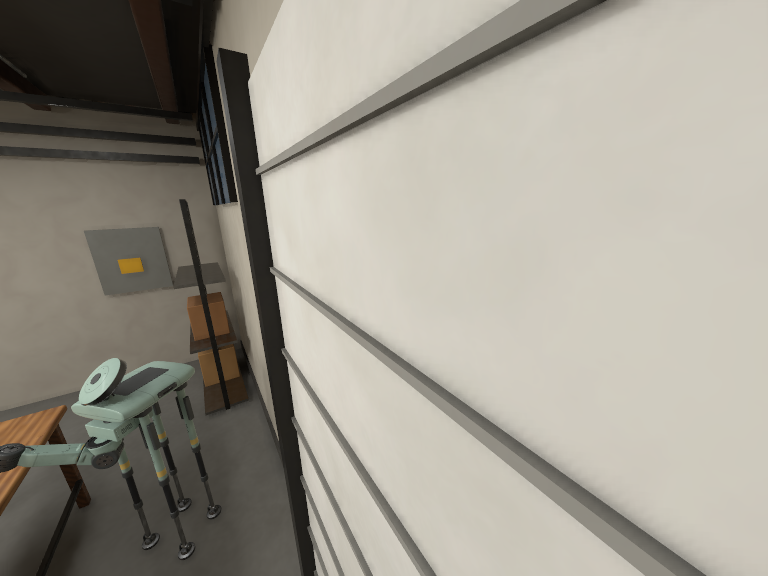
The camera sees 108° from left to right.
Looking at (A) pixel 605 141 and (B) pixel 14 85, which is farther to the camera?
(B) pixel 14 85

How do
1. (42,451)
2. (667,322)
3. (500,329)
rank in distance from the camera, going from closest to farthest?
(667,322) < (500,329) < (42,451)

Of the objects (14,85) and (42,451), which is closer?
(42,451)

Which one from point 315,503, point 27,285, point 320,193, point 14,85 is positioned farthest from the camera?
point 27,285

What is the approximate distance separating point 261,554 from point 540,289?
2.590 meters

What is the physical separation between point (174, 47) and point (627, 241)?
3.207 m

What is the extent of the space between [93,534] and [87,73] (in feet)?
12.362

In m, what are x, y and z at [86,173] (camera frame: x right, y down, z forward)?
(-3.426, -1.319, 3.235)

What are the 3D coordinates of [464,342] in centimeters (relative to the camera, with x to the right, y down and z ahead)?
(8.8, 6.0, 30.7)

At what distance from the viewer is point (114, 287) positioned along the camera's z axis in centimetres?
355.3

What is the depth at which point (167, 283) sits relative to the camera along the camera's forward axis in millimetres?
3842

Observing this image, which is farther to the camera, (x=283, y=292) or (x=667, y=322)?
(x=283, y=292)

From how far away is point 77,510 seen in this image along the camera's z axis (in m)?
2.172

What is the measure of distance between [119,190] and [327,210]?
14.253 feet

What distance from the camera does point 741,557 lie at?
6.19 inches

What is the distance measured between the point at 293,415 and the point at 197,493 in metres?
1.834

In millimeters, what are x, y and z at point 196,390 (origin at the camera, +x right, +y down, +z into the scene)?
(-2384, 1303, 3572)

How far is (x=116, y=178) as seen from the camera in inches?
132.98

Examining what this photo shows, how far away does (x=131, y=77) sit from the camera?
2.618 metres

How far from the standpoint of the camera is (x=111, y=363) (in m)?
1.523

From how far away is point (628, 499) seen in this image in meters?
0.200

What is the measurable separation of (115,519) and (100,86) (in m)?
3.881

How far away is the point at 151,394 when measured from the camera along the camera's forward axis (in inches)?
62.44
